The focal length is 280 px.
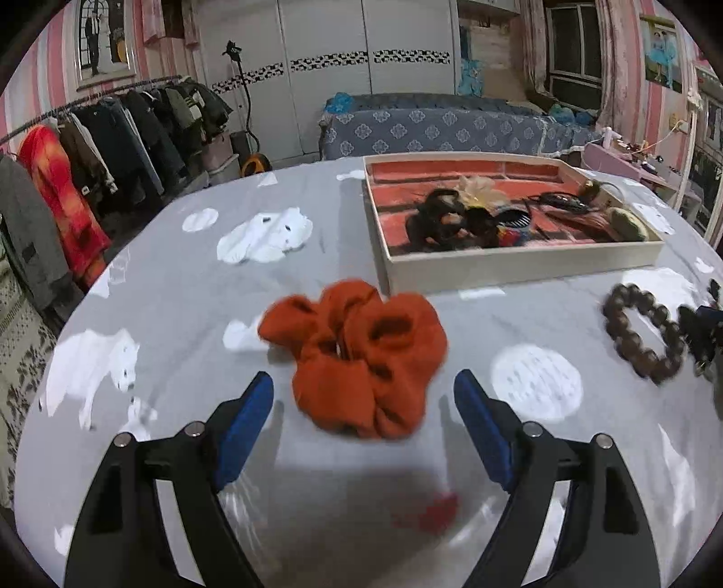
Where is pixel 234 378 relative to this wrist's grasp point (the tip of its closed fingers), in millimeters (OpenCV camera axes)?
(-80, 17, 27)

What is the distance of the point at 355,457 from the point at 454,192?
0.675ft

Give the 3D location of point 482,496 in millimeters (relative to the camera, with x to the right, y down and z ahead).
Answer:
(56, 93, 96)

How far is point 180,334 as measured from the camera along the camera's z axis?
0.611ft

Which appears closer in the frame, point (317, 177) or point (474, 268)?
point (474, 268)

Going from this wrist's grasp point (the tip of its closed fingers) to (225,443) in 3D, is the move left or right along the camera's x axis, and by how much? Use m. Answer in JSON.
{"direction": "left", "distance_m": 0.041}

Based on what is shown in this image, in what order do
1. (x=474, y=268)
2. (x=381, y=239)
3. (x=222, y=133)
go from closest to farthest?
(x=474, y=268) → (x=381, y=239) → (x=222, y=133)

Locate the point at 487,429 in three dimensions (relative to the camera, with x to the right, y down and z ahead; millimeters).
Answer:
(41, 43, 76)

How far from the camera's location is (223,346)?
0.577 ft

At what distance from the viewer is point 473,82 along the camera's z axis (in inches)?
95.41

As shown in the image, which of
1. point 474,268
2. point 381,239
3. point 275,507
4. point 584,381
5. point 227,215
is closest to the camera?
point 275,507

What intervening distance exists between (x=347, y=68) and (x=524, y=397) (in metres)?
3.471

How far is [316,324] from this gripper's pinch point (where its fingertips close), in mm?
33

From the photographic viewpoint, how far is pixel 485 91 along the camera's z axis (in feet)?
8.103

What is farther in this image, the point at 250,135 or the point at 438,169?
the point at 250,135

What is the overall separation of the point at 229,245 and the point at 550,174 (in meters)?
0.479

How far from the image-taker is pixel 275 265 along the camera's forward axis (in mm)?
235

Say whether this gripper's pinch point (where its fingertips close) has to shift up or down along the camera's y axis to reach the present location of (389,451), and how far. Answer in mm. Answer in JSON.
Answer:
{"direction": "down", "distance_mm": 40}

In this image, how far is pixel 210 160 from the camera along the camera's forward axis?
6.897 feet

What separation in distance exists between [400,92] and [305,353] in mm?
3476

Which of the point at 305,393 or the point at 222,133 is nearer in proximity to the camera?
the point at 305,393

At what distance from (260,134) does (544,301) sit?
3.535 metres

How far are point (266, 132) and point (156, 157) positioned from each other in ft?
6.481

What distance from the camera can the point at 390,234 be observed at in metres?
0.253

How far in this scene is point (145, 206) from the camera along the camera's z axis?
1197 millimetres

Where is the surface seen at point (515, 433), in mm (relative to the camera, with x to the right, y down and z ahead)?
(47, 42, 69)

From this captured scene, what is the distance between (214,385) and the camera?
0.505 ft
